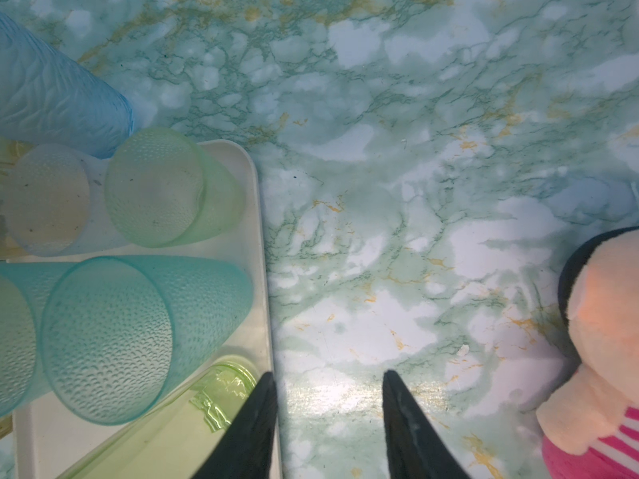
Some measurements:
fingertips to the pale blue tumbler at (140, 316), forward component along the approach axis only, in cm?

approximately 4cm

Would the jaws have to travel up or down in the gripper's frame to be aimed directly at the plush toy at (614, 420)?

down

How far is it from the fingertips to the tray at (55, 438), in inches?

approximately 14in

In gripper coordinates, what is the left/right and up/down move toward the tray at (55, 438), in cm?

left: 27cm; down: 20cm

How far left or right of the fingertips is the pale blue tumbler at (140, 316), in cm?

left: 9cm

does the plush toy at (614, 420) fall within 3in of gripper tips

nope

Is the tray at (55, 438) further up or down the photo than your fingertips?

down

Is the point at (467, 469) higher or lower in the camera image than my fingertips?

lower

